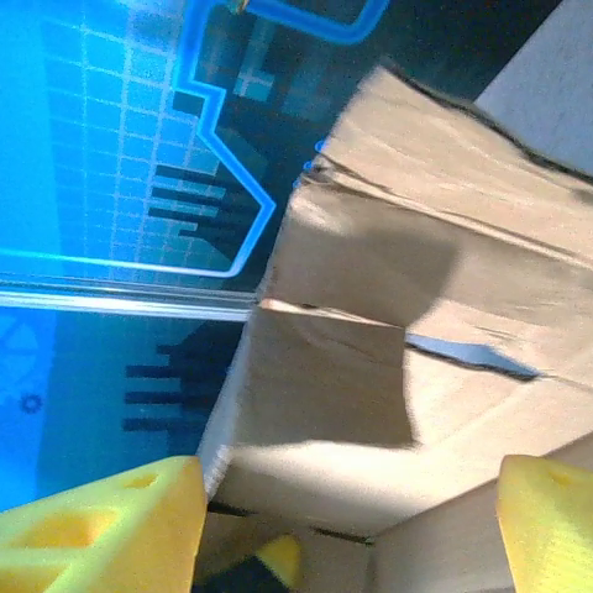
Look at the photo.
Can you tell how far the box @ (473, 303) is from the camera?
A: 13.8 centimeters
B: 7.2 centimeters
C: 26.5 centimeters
A
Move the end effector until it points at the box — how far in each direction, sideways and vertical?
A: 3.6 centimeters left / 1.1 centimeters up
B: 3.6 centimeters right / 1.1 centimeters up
B
